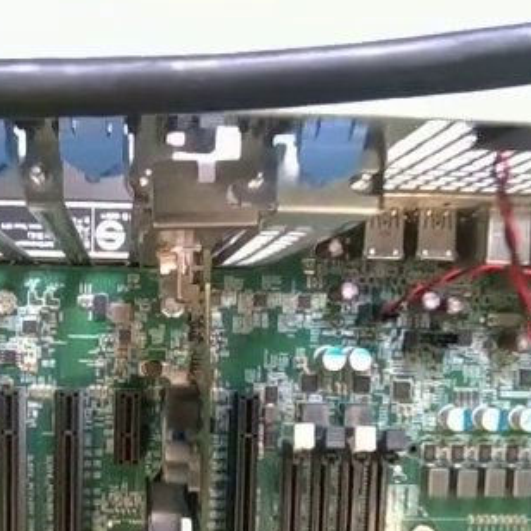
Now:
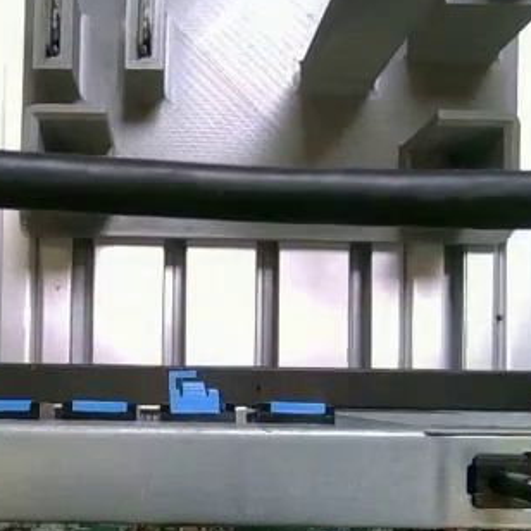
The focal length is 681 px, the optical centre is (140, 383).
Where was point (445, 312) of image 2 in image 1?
hidden
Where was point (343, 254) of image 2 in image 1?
hidden
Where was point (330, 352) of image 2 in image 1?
hidden
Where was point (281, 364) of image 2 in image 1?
hidden
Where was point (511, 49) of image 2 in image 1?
out of view
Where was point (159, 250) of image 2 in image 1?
hidden
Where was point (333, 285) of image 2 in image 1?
hidden
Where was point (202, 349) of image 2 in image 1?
hidden
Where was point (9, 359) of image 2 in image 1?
out of view
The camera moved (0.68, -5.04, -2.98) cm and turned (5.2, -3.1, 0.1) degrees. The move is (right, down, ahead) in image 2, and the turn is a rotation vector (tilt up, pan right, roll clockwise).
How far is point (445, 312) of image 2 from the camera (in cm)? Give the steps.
Match in image 1: hidden, so can't triangulate
Depth by eye ≈ 28.8 cm
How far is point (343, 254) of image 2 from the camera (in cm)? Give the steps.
Match in image 1: hidden, so can't triangulate
Depth by eye ≈ 28.9 cm
